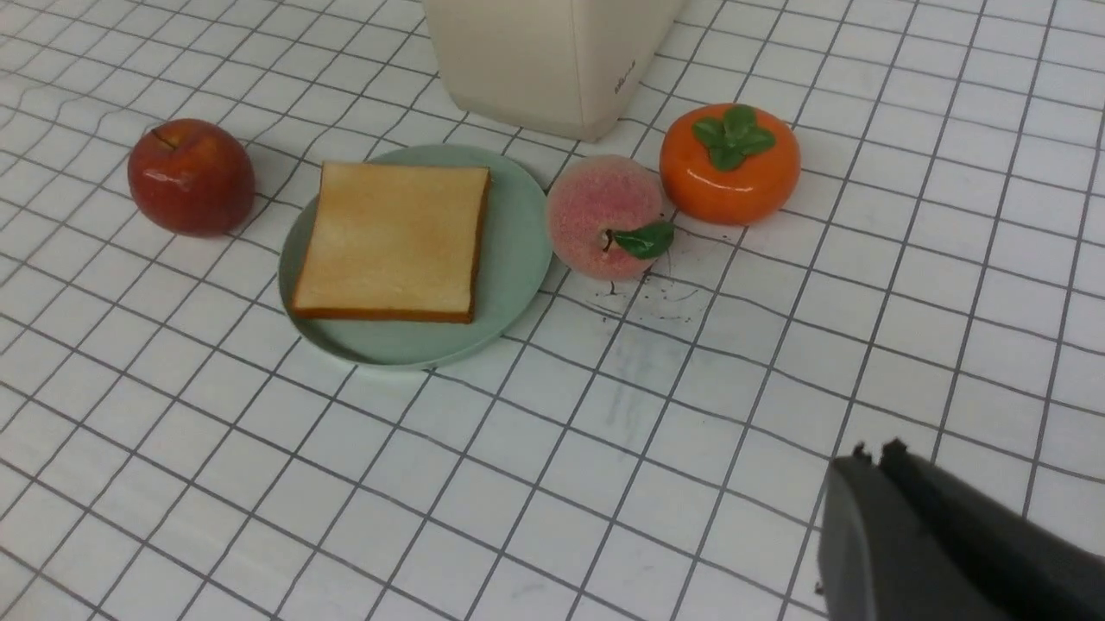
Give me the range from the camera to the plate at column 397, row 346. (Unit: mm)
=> 486 millimeters
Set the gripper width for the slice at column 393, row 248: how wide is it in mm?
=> 112 millimeters
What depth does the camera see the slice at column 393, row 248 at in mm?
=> 488 millimeters
